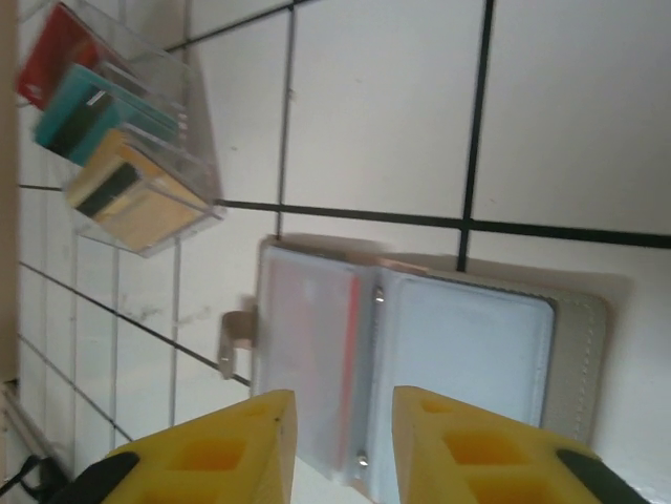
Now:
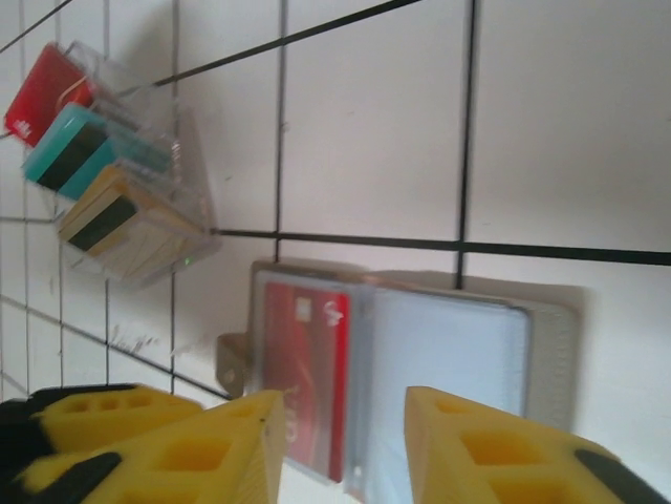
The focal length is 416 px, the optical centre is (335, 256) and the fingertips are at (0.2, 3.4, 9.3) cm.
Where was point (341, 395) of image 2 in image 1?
[348, 382]
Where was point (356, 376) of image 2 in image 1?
[366, 364]
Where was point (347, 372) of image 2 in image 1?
[356, 359]
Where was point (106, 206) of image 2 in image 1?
[110, 173]
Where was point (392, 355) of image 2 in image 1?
[404, 343]
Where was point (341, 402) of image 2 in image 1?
[348, 390]
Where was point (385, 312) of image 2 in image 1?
[399, 297]
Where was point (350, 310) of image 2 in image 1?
[361, 294]
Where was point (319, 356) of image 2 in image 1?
[327, 340]
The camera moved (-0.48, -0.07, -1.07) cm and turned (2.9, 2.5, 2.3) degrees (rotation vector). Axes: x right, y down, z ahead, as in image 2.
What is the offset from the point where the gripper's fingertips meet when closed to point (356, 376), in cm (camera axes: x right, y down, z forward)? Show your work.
Same point in image 1: (366, 364)
Lens distortion: small
Corrected for the turn = (366, 364) rotated by (-2.9, -2.5, -2.3) degrees = (353, 385)
Parallax in y = 385 - 376 = 9 px, too small to triangulate
Estimated depth ≈ 18.1 cm
Right of the camera = (x - centre x) × depth / focal length = (356 - 335) × 18.1 / 416 = 0.9 cm
Down from the camera = (y - centre y) × depth / focal length = (376 - 256) × 18.1 / 416 = 5.2 cm
Offset = (right, down, depth) - fingertips = (0.9, 5.2, 18.1) - (0.2, 3.4, 9.3) = (0.7, 1.8, 8.8) cm
Would closing now pinch that exact spot? no
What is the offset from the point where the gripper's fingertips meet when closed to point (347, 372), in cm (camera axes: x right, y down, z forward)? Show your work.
Same point in image 1: (356, 359)
Lens distortion: small
Corrected for the turn = (356, 359) rotated by (-2.9, -2.5, -2.3) degrees = (343, 381)
Parallax in y = 381 - 372 = 9 px, too small to triangulate
Estimated depth ≈ 18.1 cm
Right of the camera = (x - centre x) × depth / focal length = (347 - 335) × 18.1 / 416 = 0.5 cm
Down from the camera = (y - centre y) × depth / focal length = (372 - 256) × 18.1 / 416 = 5.0 cm
Offset = (right, down, depth) - fingertips = (0.5, 5.0, 18.1) - (0.2, 3.4, 9.3) = (0.3, 1.6, 8.8) cm
Would closing now pinch that exact spot? no
